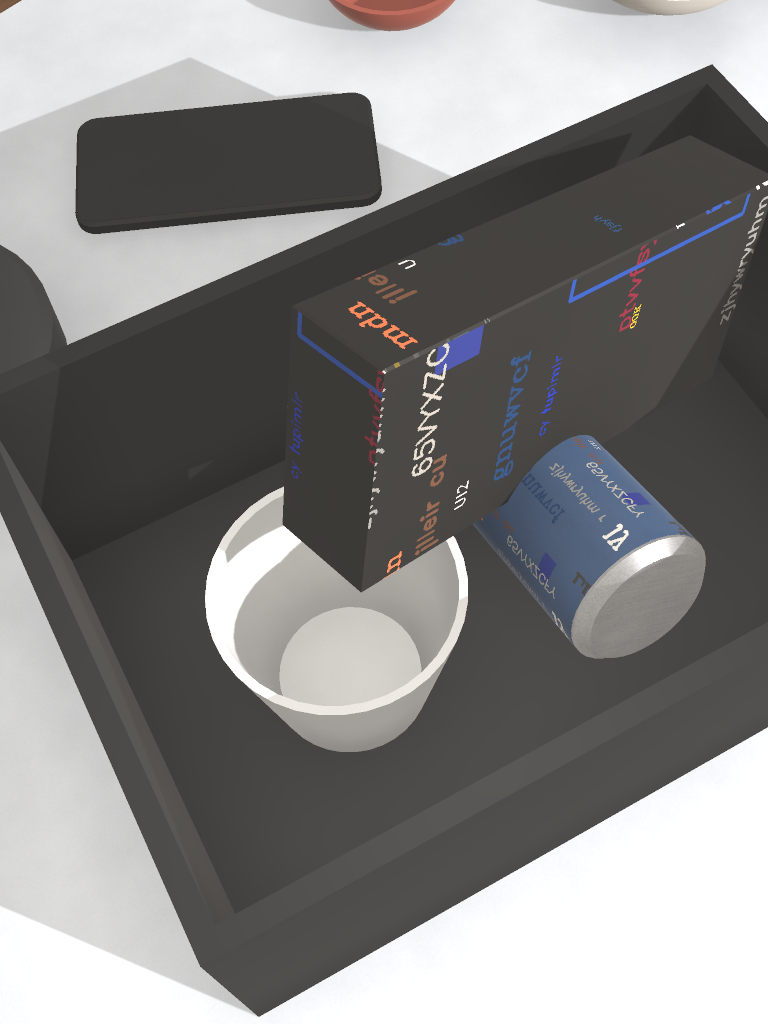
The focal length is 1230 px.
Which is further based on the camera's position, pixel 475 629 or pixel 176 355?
pixel 475 629

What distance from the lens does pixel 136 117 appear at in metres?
0.61

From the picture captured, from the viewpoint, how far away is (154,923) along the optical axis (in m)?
0.44

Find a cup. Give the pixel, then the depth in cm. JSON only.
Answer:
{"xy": [331, 631], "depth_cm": 47.8}

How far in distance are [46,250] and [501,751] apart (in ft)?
1.05

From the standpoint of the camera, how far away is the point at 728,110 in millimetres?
449

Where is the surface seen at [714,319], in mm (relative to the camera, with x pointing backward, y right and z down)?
(-452, 122, -71)

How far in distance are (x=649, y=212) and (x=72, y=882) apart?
308 mm

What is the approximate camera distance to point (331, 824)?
1.466 feet

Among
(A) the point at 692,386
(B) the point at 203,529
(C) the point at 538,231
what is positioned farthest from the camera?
(B) the point at 203,529

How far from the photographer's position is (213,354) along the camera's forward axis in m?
0.44

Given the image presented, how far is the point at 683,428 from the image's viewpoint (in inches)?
20.50

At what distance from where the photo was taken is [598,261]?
37.2 cm

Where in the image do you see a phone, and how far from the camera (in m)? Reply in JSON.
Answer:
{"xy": [226, 163], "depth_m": 0.594}

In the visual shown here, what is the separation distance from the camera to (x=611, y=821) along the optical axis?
0.45m

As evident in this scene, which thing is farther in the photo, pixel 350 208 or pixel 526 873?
pixel 350 208

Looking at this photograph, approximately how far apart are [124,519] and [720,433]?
251 mm

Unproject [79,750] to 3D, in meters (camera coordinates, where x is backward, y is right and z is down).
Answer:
(-0.467, -0.116, 0.091)

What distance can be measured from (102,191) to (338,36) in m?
0.16
